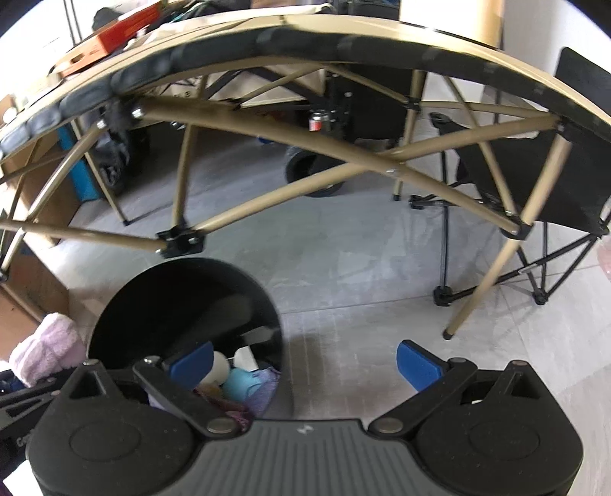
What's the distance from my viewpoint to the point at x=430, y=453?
Around 4.5 centimeters.
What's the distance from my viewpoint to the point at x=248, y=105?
Around 60.2 centimeters.
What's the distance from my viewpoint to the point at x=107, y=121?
Around 14.9 centimeters.
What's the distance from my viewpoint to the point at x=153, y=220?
Around 76.3 centimeters.
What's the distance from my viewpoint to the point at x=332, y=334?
Around 54.7 centimeters.
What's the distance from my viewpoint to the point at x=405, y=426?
Around 5.6 centimeters.
